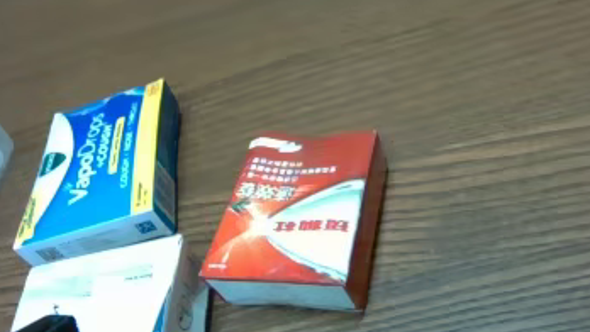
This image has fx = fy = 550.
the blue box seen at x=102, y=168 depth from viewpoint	13 in
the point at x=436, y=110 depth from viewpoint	12 in
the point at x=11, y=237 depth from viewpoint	14 in
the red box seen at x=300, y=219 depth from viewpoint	10 in
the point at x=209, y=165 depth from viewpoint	14 in
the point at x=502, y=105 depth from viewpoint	12 in
